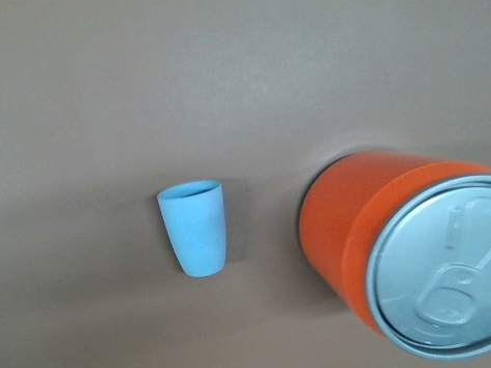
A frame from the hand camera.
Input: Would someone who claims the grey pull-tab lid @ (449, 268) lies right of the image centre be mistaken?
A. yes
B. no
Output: B.
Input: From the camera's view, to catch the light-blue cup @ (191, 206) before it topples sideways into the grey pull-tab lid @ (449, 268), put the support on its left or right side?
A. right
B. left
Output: A.
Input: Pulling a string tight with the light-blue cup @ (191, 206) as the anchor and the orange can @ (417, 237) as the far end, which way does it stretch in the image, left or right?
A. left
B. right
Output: B.
